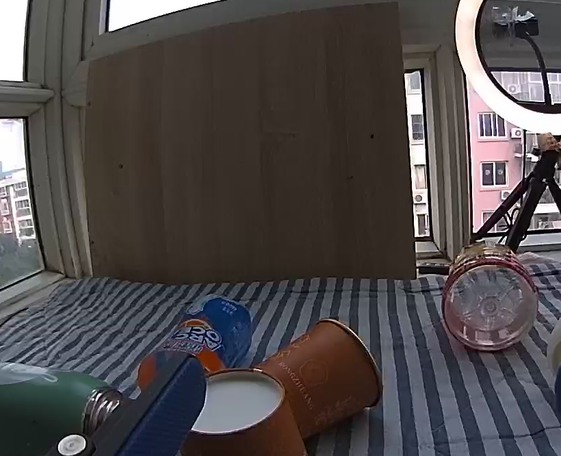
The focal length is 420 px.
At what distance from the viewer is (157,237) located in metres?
0.64

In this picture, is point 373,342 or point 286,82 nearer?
point 373,342

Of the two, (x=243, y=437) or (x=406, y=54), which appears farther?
(x=406, y=54)

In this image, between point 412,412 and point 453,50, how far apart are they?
510 mm

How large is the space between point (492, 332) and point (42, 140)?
806 millimetres

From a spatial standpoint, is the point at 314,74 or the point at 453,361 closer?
the point at 453,361

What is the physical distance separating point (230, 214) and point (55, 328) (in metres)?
0.30

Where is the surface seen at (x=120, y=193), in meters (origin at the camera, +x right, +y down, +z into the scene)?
(-0.262, -0.054, 0.648)

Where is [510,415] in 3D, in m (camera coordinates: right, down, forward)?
(0.147, 0.127, 0.231)

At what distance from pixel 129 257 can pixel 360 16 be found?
507mm

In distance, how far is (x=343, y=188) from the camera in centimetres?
57.0

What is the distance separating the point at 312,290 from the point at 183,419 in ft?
1.44

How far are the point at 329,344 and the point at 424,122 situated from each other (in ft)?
1.56

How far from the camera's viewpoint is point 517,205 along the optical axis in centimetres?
53.6

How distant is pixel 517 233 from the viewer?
494 mm

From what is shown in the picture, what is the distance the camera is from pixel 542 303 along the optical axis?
1.252ft

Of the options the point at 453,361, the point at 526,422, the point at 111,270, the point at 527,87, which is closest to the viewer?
the point at 526,422

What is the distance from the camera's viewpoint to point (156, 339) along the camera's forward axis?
45.0 cm

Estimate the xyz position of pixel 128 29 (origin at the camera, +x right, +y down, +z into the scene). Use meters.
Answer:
(-0.287, -0.341, 0.657)

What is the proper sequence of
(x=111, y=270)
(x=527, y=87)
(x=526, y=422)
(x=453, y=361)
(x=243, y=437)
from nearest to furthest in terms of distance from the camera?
(x=243, y=437) < (x=526, y=422) < (x=453, y=361) < (x=527, y=87) < (x=111, y=270)

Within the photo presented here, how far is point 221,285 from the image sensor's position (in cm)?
59.4

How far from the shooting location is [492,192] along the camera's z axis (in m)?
0.66

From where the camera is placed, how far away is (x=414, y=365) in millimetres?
323
